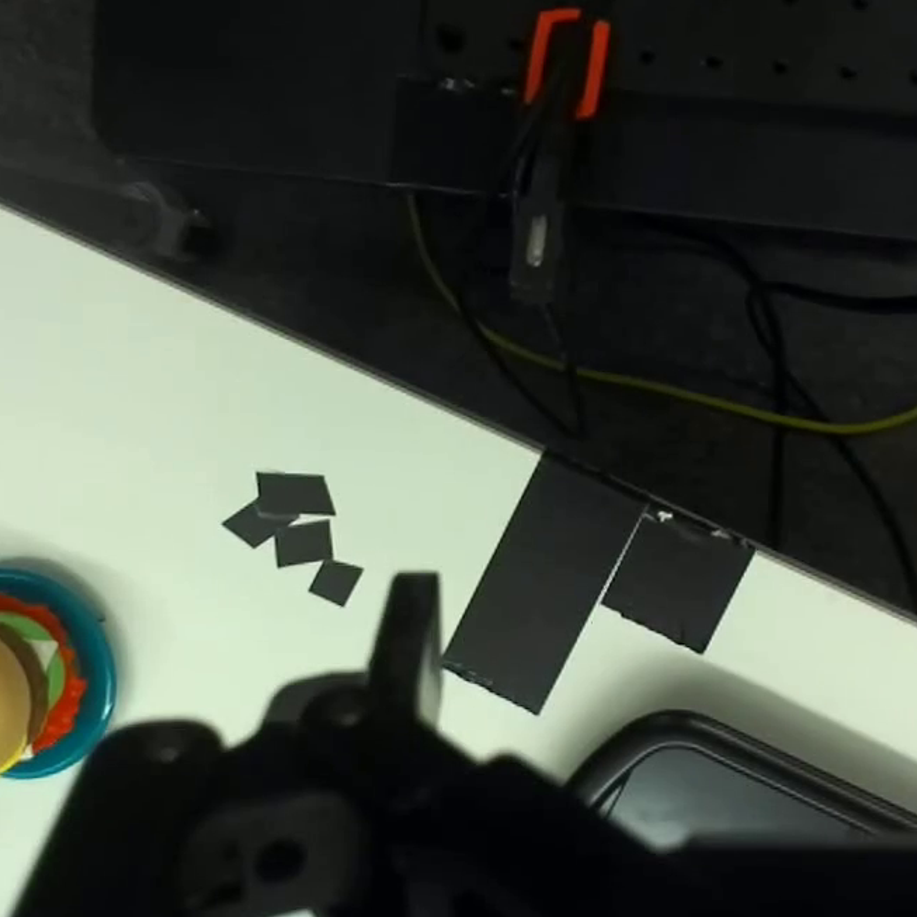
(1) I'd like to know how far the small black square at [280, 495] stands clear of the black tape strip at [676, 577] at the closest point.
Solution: approx. 125 mm
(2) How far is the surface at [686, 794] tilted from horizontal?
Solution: approx. 6 deg
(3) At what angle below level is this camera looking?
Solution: approx. 79 deg
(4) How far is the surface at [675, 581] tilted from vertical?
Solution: approx. 89 deg
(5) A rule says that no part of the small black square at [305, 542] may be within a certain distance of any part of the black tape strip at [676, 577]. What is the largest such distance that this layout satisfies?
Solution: approx. 123 mm
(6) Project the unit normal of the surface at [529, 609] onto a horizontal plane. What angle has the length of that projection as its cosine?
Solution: approx. 90 deg
